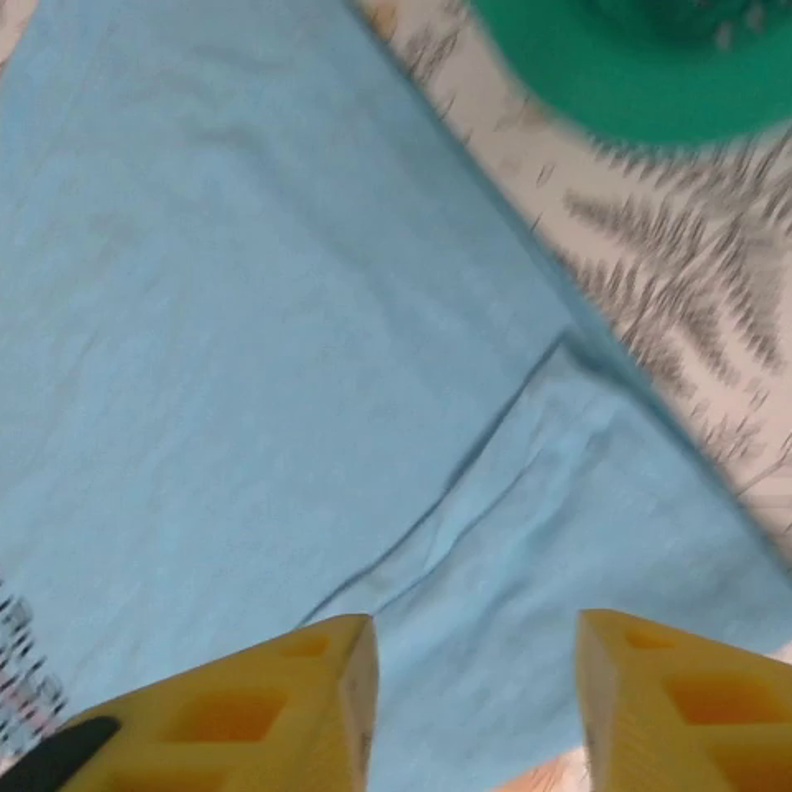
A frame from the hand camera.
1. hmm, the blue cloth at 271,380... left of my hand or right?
Left.
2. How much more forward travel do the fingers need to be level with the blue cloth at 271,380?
Around 157 mm.
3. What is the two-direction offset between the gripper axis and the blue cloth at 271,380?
Left 75 mm, down 27 mm.
